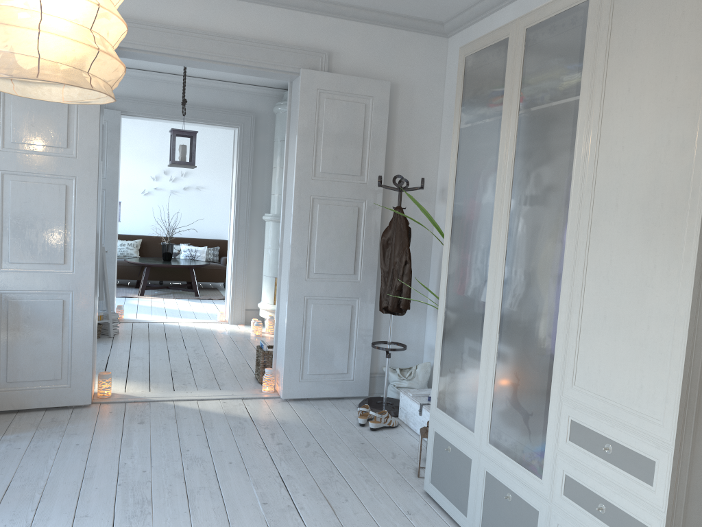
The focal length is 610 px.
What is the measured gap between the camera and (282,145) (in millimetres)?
6867

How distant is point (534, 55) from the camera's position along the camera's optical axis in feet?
16.7

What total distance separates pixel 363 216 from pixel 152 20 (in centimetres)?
190

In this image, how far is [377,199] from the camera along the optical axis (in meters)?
4.45

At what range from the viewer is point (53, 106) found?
3690 mm

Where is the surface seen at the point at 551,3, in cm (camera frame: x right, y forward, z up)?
(73, 222, 99)

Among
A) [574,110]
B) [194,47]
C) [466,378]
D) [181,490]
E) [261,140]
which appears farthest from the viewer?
[261,140]

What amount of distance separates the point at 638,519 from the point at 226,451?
89.5 inches

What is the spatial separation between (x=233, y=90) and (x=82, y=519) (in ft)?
18.0

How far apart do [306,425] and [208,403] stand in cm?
79

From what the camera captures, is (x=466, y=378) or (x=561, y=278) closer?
(x=561, y=278)

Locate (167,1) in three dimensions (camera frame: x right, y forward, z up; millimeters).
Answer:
(-1188, 3939, 1772)

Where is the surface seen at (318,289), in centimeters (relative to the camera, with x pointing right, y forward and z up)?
(-23, 438, -11)

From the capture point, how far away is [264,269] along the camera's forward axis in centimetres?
705

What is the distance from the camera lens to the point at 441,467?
2895 mm

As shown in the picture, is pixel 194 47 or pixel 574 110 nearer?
pixel 194 47

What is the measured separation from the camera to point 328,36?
14.1ft

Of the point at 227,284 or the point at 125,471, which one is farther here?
the point at 227,284

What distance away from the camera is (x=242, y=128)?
7.08 m

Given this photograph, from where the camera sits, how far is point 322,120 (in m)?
4.27

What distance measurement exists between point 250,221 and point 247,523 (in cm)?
502

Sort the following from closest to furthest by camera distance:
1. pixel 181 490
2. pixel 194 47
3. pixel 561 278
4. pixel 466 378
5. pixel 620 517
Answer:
pixel 620 517 → pixel 181 490 → pixel 194 47 → pixel 561 278 → pixel 466 378

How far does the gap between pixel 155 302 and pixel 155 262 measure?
37.3 inches
